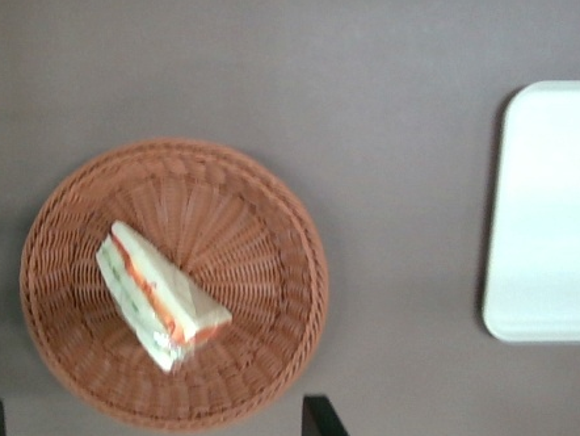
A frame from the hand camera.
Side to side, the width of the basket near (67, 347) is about 292 mm.
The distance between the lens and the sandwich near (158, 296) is 438 mm.
